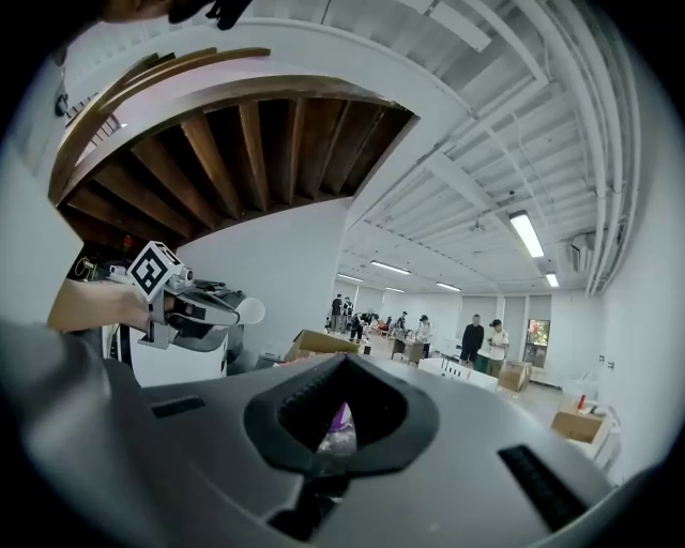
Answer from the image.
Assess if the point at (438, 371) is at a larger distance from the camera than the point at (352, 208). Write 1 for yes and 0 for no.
1
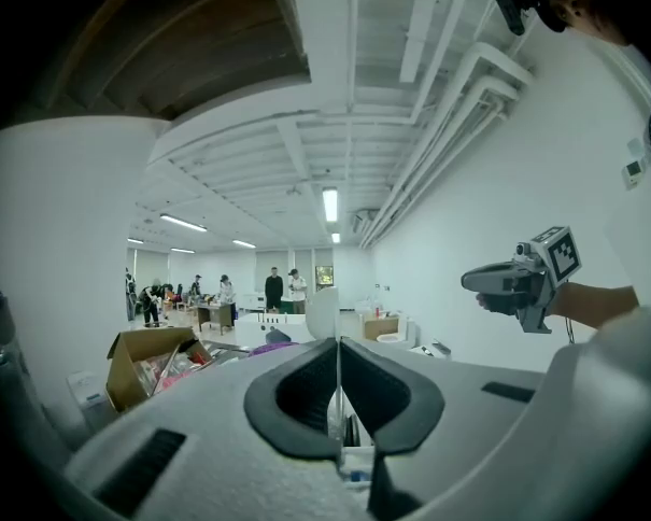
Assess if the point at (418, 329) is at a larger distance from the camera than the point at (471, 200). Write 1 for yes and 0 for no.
1
